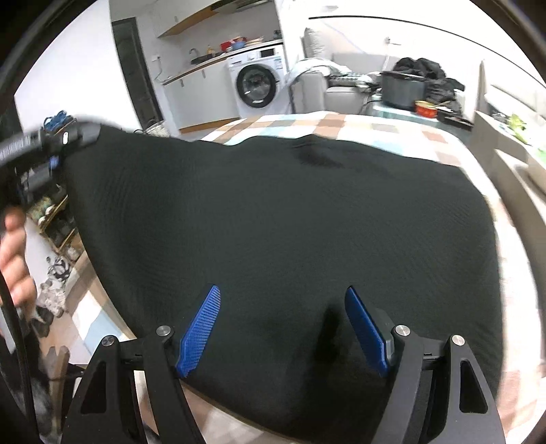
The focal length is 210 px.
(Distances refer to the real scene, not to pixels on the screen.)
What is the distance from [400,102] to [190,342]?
1413 millimetres

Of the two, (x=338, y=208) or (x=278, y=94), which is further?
(x=278, y=94)

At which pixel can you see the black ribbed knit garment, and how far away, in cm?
[273, 222], 18.0 cm

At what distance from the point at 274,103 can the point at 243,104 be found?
41.2cm

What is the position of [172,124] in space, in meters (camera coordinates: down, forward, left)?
(-1.935, 2.938, 1.886)

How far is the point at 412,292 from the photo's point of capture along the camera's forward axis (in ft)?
0.388

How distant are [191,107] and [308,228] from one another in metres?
3.467

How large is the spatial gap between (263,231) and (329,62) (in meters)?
2.177

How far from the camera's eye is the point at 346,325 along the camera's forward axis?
11.3 centimetres

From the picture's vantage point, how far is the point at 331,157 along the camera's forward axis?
238 mm

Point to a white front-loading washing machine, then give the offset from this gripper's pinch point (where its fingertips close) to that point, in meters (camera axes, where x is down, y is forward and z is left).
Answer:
[258, 78], offset (-1.852, 1.794, 0.262)

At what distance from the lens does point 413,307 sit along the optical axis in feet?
0.364

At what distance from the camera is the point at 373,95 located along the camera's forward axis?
1232mm

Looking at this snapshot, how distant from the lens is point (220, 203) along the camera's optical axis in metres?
0.201

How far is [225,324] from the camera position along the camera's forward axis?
12.3 cm

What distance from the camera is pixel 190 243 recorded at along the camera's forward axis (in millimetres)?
168

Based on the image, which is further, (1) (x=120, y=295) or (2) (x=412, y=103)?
(2) (x=412, y=103)

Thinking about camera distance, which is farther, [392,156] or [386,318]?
[392,156]

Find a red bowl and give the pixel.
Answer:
(424, 109)

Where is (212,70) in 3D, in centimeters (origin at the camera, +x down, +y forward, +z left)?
(-222.7, 208.2, 92.8)

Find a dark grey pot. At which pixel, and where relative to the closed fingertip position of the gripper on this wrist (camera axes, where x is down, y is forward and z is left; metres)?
(402, 88), offset (-0.911, 0.737, -0.726)
